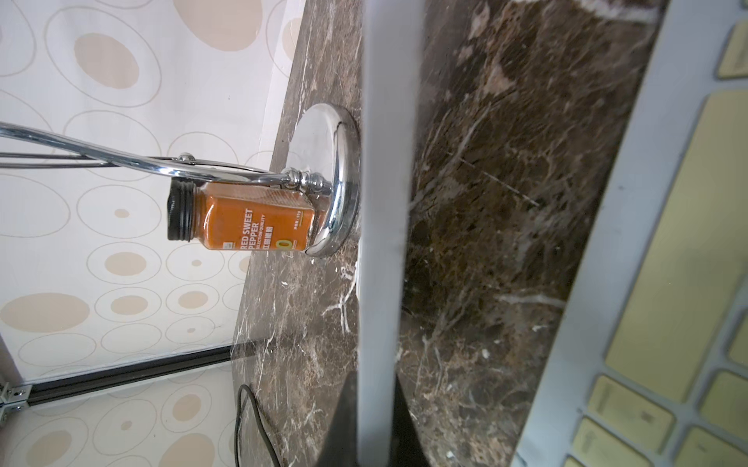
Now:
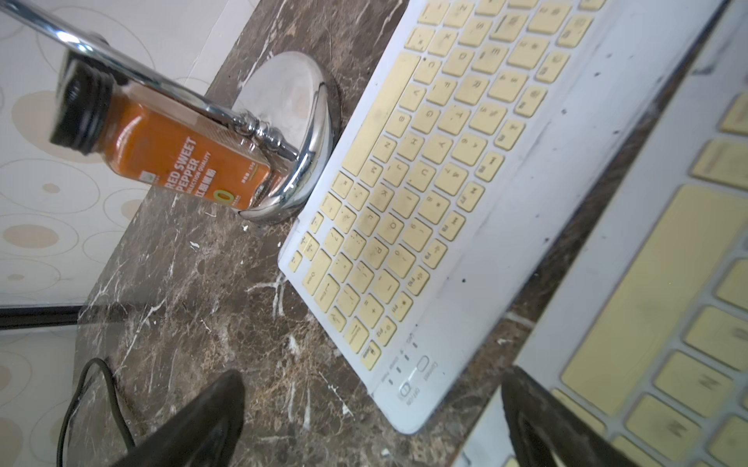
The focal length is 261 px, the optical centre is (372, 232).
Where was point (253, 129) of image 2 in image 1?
[298, 180]
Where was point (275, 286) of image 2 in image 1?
[339, 307]
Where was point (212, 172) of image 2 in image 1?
[269, 228]
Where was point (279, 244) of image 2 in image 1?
[336, 269]
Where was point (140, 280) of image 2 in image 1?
[258, 319]
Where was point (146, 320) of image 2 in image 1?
[266, 350]
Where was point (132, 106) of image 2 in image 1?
[207, 199]
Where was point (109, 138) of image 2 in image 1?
[198, 226]
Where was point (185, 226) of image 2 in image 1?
[276, 269]
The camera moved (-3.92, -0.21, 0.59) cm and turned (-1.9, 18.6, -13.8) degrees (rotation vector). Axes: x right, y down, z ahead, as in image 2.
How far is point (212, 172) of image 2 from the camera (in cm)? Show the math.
Match in image 1: (269, 228)
Lens distortion: small
With the camera's turn undone = (269, 228) rotated by (1.9, -18.6, 13.8) degrees = (159, 176)
Shift in x = 159 − 212 = -53 px
Pixels from centre = 159 − 372 = -213 px
Depth = (focal length × move right − pixels from centre × move ahead) / shift = (261 × (-3.92) − (-213) × 0.59) / (-53) = (-1023.12 − (-125.67)) / (-53) = -897.45 / (-53) = 16.9 cm
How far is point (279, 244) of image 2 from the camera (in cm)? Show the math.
Match in image 1: (336, 269)
Lens distortion: small
With the camera's turn undone = (336, 269) rotated by (1.9, -18.6, 13.8) degrees = (235, 242)
Shift in x = 235 − 279 = -44 px
Pixels from centre = 235 − 372 = -137 px
Depth = (focal length × move right − pixels from centre × move ahead) / shift = (261 × (-3.92) − (-137) × 0.59) / (-44) = (-1023.12 − (-80.83)) / (-44) = -942.29 / (-44) = 21.4 cm
